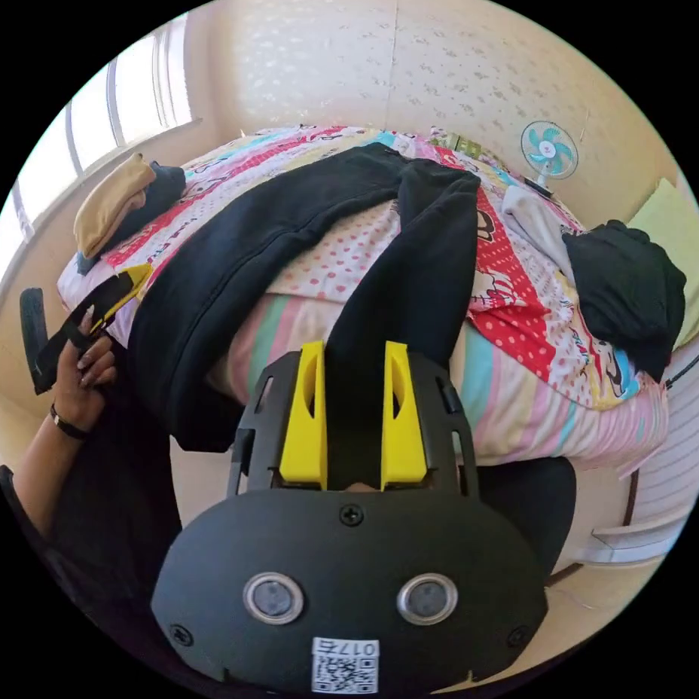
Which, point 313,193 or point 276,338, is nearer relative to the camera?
point 276,338

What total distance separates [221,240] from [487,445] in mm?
403

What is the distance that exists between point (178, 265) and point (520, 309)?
1.457 ft

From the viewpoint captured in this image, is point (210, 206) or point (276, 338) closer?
point (276, 338)

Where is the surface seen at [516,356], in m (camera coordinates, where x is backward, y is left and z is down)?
(-0.183, -0.178, 0.007)

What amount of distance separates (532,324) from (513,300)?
3.8 centimetres

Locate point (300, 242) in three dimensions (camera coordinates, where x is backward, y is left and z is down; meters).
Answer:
(-0.239, 0.062, -0.133)

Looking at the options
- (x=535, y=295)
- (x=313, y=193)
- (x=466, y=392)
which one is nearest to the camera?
(x=466, y=392)

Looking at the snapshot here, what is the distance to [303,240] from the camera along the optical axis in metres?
0.24

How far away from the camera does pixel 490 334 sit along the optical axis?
0.633 ft

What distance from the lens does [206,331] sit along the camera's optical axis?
0.586 ft

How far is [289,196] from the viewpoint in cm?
30.3

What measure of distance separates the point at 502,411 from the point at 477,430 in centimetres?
3.2

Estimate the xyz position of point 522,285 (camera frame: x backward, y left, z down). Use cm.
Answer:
(-24.6, -26.0, -9.8)

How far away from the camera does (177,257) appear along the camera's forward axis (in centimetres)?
21.4

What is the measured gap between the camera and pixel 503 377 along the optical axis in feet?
0.58

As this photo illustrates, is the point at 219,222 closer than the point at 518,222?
Yes

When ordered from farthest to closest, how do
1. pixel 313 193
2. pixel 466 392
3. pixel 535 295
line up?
1. pixel 313 193
2. pixel 535 295
3. pixel 466 392

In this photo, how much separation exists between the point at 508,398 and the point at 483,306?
0.10 meters

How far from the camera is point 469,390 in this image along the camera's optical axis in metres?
0.18

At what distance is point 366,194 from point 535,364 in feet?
1.23

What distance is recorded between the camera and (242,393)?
0.20 meters

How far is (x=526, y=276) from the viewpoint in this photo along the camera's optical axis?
0.26 metres
